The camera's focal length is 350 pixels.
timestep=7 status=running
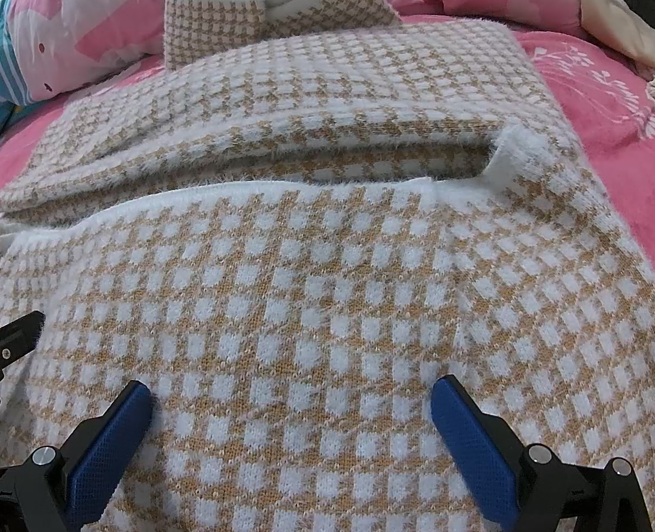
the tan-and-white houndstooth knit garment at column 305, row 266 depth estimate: 4.8 in.
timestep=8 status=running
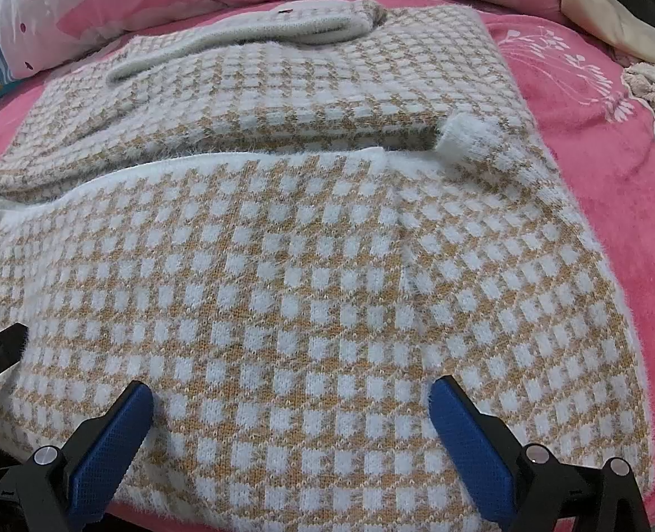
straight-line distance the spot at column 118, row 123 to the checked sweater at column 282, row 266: 6.3 in.
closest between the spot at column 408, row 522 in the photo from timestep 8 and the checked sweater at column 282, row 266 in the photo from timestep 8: The spot at column 408, row 522 in the photo from timestep 8.
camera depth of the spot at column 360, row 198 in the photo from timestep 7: 5.5 in.
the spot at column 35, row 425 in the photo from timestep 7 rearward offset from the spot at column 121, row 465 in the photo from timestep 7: 1.1 in.
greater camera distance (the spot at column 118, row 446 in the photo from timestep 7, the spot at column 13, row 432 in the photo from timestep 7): The spot at column 13, row 432 in the photo from timestep 7.
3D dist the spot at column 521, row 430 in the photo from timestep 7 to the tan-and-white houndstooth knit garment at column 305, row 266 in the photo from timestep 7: 3.7 in.
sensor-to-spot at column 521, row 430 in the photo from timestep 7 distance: 3.5 in.
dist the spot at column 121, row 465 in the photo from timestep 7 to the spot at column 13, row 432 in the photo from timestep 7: 4.1 in.
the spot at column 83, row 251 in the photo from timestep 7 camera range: 5.5 in.
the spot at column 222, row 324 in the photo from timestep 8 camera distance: 4.8 in.
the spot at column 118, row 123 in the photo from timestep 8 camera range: 7.2 in.
